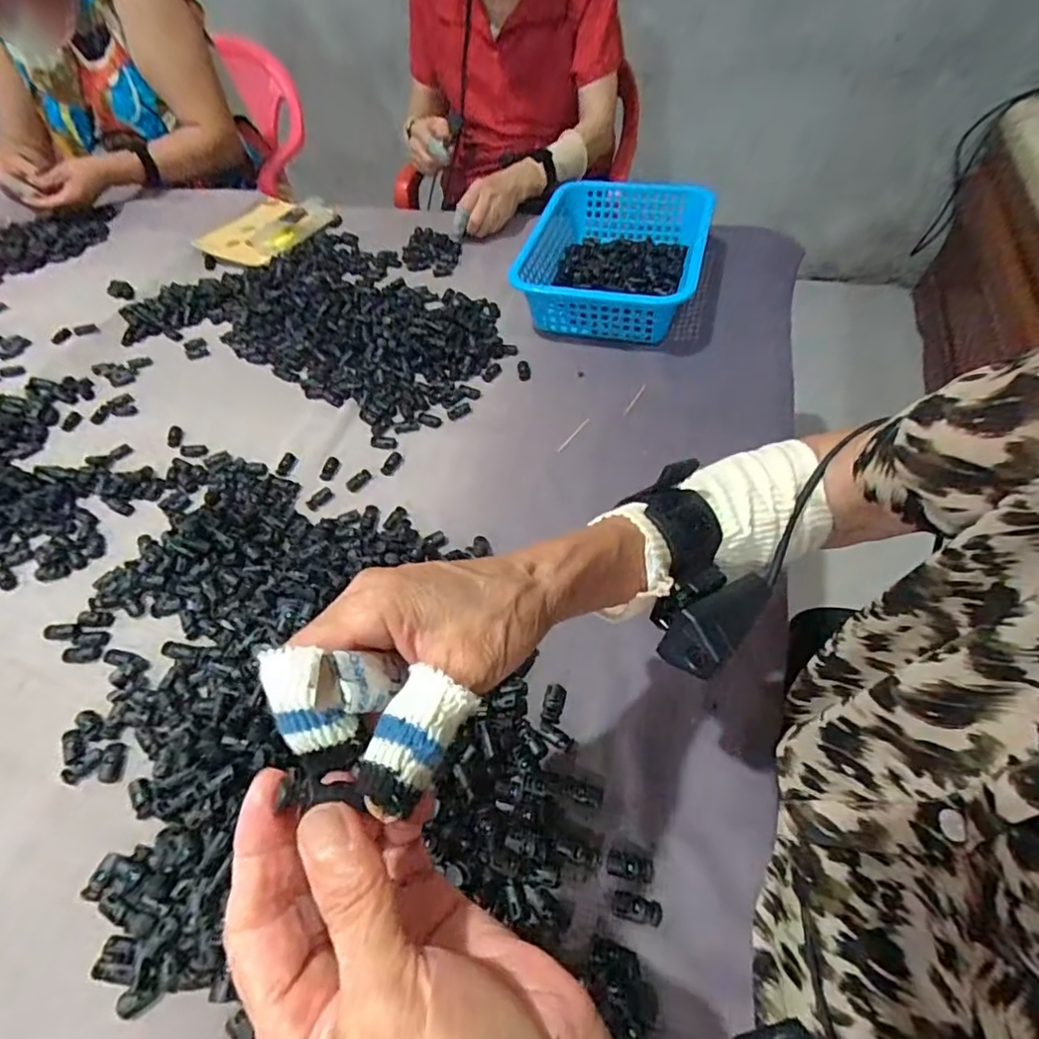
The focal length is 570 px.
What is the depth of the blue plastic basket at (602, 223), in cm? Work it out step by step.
Opposite edges: (509, 268), (701, 268)
Real size ≈ 25.9 cm
Apparent size = 701 - 509 = 192 px
Distance = focal length × real size / apparent size = 570 × 25.9 / 192 = 76.9 cm
